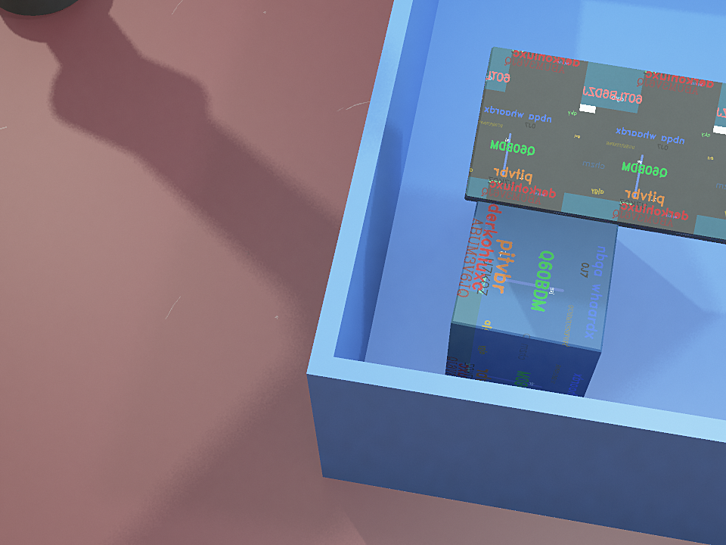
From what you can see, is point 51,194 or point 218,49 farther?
point 218,49

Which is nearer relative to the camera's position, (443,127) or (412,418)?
(412,418)

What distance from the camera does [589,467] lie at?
1.453 ft

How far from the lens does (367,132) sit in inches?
18.63

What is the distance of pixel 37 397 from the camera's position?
543 mm

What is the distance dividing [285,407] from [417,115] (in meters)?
0.20

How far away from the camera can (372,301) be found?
0.54 m

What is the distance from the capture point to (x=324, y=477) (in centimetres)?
51.8

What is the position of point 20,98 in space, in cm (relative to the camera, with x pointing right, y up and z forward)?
(-20.8, 10.6, 64.2)

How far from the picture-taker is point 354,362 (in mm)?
416

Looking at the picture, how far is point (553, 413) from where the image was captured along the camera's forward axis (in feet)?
1.32

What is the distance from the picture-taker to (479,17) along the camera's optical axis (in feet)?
2.18

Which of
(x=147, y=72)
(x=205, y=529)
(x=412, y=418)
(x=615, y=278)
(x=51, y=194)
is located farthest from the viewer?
(x=147, y=72)

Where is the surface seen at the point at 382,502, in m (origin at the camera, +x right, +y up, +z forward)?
(0.009, -0.111, 0.511)

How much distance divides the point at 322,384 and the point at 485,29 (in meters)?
0.32

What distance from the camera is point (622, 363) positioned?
0.54 metres

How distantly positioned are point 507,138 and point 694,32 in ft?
0.93

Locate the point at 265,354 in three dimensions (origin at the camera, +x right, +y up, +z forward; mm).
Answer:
(-51, -43, 552)

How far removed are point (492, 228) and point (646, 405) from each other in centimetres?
12.6

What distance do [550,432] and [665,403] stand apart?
13.6 cm

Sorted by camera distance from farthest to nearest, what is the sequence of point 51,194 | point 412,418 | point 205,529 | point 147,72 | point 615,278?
point 147,72 → point 51,194 → point 615,278 → point 205,529 → point 412,418

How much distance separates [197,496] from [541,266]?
19.9cm

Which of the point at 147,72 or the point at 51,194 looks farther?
the point at 147,72
